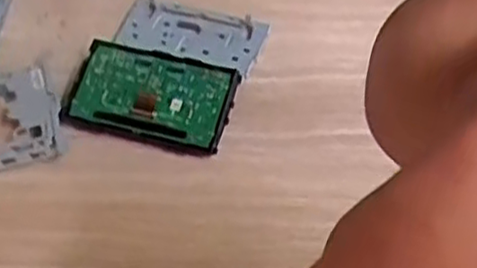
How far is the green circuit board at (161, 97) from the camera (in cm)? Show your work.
Endpoints: (75, 79), (229, 115)
Physical span ≈ 18.9 cm
Span in pixels = √((229 - 75)² + (115 - 79)²) = 158 px
Focal length ≈ 710 px
Depth = focal length · physical span / span in pixels = 710 · 18.9 / 158 = 84.9 cm
